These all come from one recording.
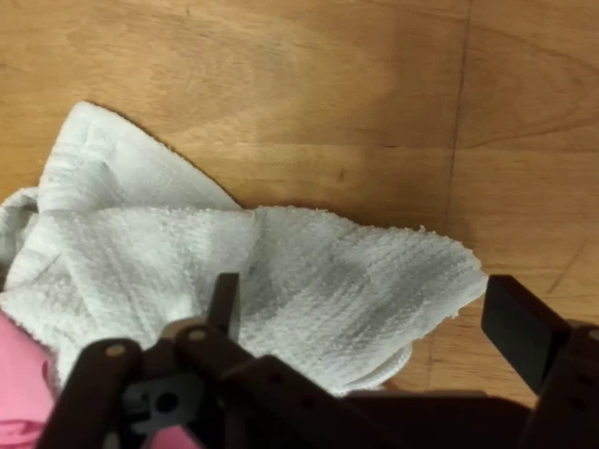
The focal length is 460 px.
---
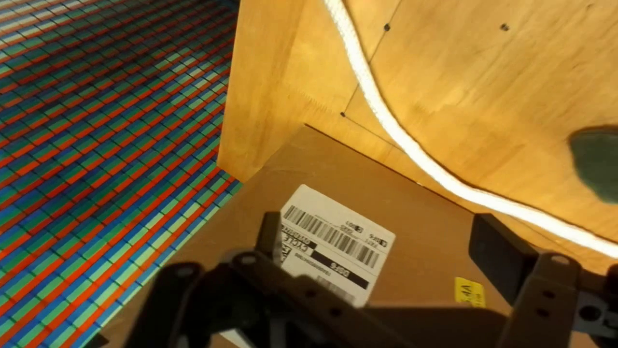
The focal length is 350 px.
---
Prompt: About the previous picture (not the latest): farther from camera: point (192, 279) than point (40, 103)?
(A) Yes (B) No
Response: B

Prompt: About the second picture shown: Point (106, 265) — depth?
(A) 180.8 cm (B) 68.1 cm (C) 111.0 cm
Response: B

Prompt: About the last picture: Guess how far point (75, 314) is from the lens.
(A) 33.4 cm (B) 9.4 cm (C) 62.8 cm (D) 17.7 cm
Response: C

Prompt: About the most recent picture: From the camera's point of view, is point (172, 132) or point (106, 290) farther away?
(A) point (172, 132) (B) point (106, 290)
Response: A

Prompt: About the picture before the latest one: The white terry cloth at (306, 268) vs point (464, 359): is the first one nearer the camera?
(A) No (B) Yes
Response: B

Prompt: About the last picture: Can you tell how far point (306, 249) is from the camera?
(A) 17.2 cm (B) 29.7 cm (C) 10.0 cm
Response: B

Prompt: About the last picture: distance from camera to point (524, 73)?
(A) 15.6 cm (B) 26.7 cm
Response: B

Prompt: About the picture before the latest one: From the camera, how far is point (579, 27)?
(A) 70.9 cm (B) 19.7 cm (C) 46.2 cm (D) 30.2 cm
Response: B

